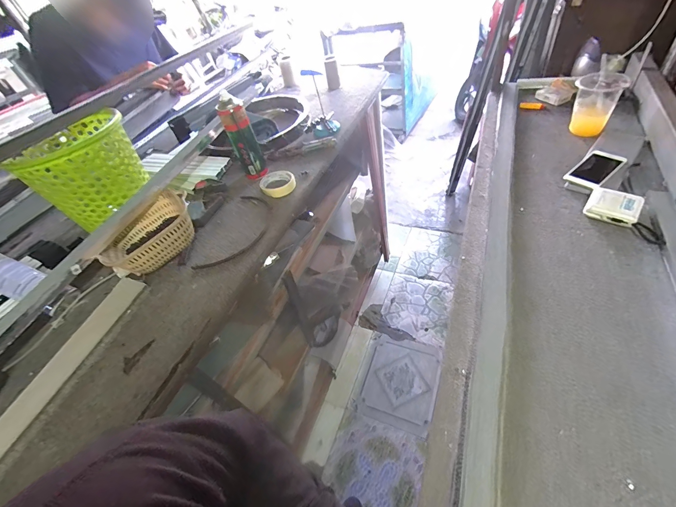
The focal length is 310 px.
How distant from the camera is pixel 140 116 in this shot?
111.9 centimetres

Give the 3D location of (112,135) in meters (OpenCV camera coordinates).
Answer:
(-0.478, -0.251, 0.660)

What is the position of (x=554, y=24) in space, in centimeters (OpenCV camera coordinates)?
(84.9, -89.7, 121.8)

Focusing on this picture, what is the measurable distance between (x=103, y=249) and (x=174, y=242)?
0.417 feet

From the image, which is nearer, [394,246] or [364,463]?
[364,463]

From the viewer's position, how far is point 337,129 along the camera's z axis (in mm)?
979

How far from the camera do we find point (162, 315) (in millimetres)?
599

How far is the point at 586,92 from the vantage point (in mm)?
850

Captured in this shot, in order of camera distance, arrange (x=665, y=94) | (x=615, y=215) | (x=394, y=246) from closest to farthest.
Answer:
(x=615, y=215) → (x=665, y=94) → (x=394, y=246)

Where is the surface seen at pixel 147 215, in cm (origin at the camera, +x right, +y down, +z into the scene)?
(-44.2, -8.8, 72.3)

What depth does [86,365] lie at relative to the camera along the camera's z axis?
539mm

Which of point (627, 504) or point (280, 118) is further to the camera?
point (280, 118)

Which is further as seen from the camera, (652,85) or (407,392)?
(407,392)

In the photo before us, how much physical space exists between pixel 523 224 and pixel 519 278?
0.162 metres

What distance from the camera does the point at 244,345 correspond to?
737mm

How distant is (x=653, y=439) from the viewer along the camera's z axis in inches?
17.00

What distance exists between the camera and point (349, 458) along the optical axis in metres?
1.259

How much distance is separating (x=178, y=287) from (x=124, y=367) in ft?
0.563

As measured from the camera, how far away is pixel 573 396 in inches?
18.73

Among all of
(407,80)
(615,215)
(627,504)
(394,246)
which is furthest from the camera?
(407,80)

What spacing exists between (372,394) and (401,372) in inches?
6.72

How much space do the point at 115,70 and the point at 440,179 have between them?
2023 mm

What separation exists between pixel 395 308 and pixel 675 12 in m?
1.423
